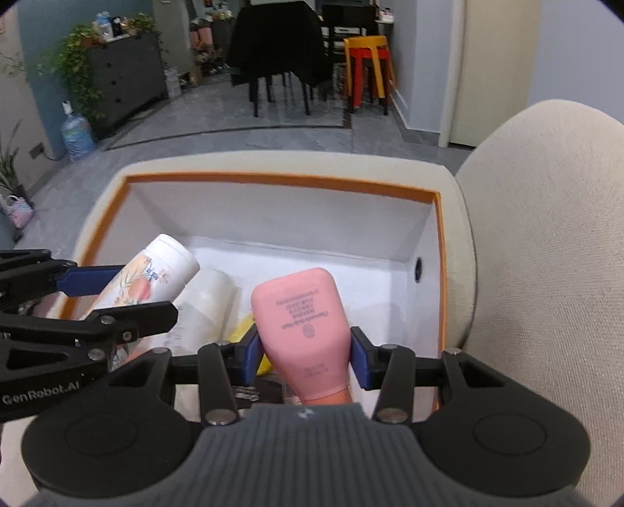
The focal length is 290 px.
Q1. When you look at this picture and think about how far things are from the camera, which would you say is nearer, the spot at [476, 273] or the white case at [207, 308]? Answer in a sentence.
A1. In the comparison between the spot at [476, 273] and the white case at [207, 308], the closer to the camera is the white case at [207, 308].

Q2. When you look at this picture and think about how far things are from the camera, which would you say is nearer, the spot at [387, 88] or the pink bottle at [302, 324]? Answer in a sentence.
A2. In the comparison between the spot at [387, 88] and the pink bottle at [302, 324], the closer to the camera is the pink bottle at [302, 324].

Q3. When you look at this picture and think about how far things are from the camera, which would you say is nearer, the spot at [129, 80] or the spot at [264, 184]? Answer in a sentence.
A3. In the comparison between the spot at [129, 80] and the spot at [264, 184], the closer to the camera is the spot at [264, 184].

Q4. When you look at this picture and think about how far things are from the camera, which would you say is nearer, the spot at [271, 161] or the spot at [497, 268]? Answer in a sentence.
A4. In the comparison between the spot at [271, 161] and the spot at [497, 268], the closer to the camera is the spot at [497, 268].

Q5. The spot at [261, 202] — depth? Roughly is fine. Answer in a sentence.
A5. From the lens, the spot at [261, 202] is about 25 centimeters away.

